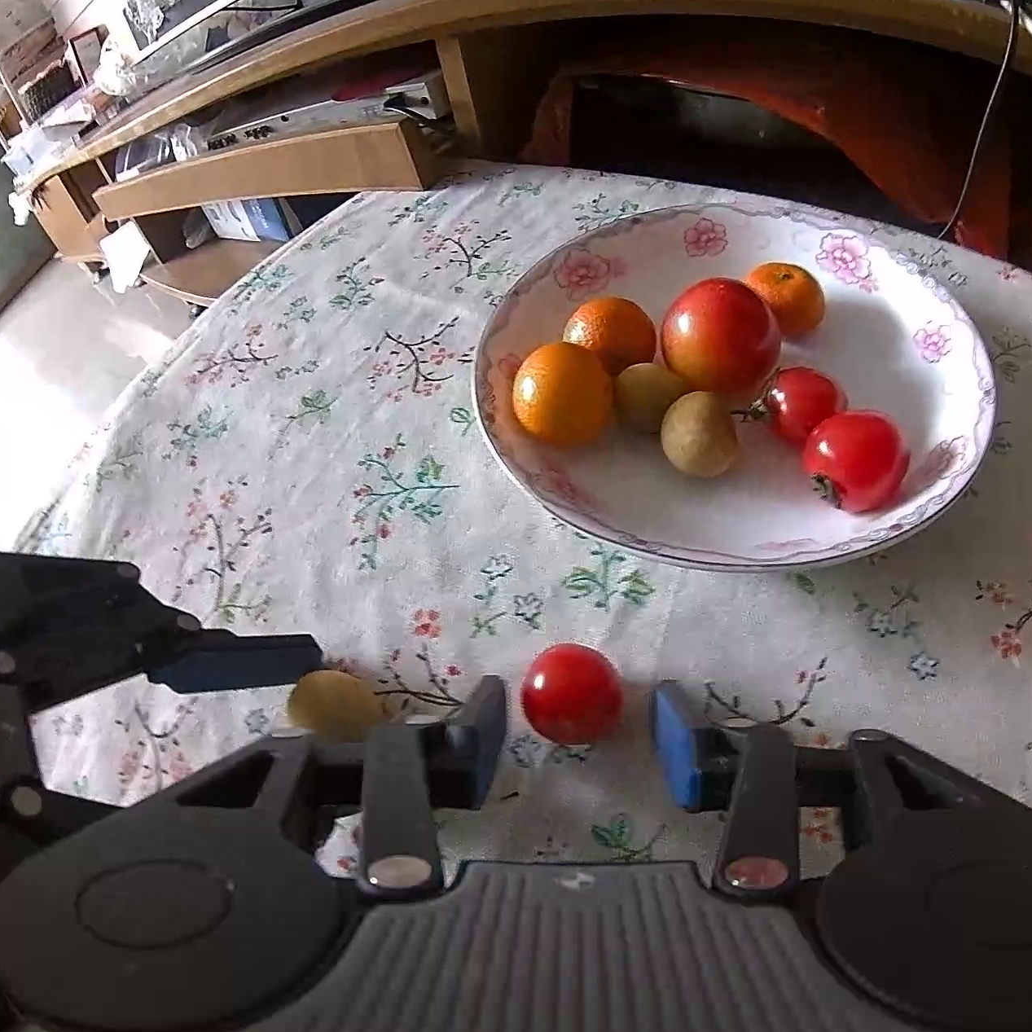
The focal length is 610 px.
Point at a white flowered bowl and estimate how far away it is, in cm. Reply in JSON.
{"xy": [898, 329], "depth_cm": 20.3}
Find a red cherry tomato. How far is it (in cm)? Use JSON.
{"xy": [573, 693], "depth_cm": 13.5}
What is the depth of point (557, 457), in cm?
19.4
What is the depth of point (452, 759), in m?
0.09
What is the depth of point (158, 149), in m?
0.49
